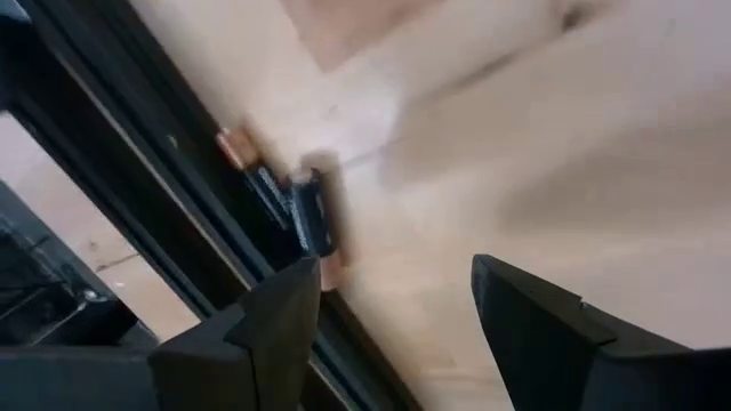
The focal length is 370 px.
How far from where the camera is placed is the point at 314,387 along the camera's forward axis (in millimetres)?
194

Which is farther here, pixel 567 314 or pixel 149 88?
pixel 149 88

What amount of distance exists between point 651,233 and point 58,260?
2.943m

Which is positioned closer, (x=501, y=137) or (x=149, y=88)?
(x=501, y=137)

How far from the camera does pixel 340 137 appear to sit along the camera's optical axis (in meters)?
0.123

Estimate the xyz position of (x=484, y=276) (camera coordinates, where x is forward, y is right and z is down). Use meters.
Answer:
(0.097, 0.031, 0.018)

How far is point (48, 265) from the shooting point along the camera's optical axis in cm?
233.2

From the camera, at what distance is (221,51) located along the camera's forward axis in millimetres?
122

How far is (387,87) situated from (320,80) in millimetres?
22

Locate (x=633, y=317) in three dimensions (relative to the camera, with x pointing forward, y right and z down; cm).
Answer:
(11.9, 8.6, 3.5)

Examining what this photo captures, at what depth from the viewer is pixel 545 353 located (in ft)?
0.235

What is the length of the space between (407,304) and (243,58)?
4.37 inches

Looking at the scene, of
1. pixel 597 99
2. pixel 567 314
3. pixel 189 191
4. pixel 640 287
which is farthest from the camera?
pixel 189 191

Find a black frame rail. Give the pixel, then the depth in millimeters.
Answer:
(137,194), 156 millimeters

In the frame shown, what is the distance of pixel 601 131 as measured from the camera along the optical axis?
9.4 cm

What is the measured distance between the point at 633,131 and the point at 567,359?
61mm

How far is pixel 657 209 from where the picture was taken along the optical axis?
99mm

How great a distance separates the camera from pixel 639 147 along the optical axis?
3.65 inches
